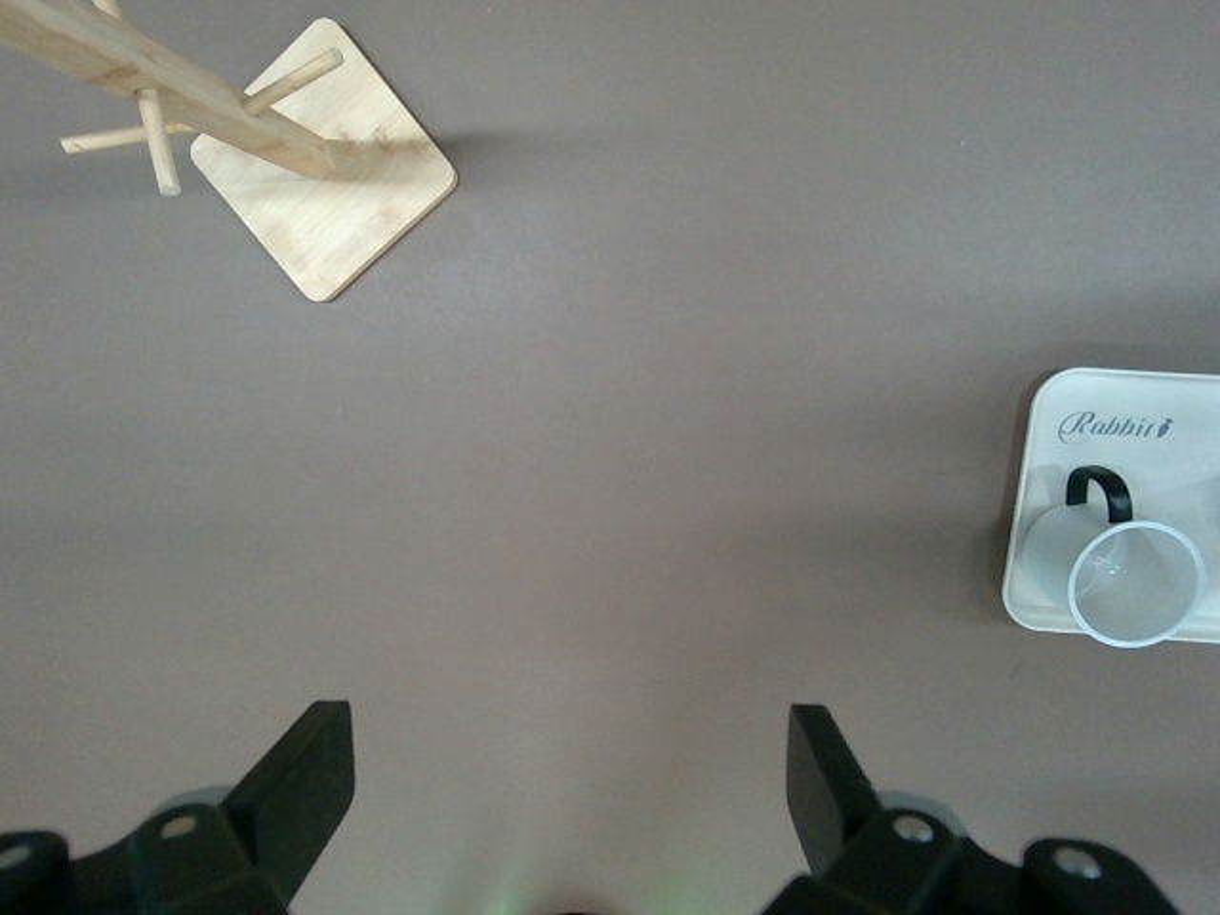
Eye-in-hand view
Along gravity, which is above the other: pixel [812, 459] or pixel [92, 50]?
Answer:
The one that's higher is pixel [92, 50].
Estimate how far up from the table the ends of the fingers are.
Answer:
The tool tip's height over the table is 462mm.
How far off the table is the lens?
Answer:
The lens's height over the table is 612mm.
